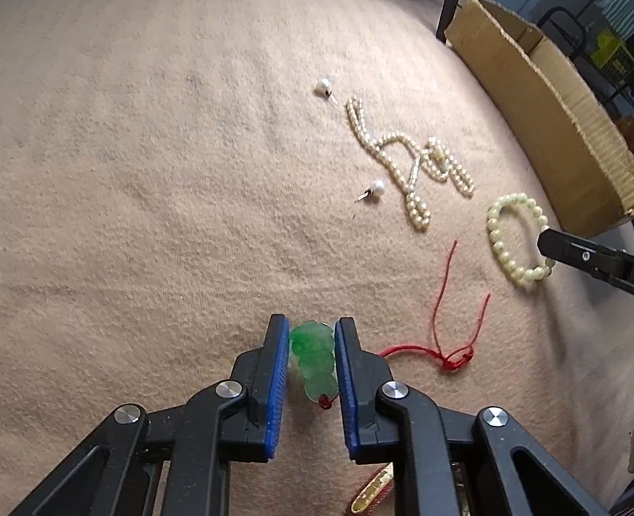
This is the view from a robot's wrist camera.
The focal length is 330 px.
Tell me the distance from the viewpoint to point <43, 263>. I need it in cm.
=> Looks like 10.8 centimetres.
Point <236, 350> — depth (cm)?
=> Estimated at 12.5 centimetres.
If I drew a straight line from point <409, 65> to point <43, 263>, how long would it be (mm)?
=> approx 281 millimetres
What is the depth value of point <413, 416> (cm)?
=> The depth is 6.8 centimetres.
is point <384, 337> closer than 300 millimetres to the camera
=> yes
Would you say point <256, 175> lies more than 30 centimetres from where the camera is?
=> no
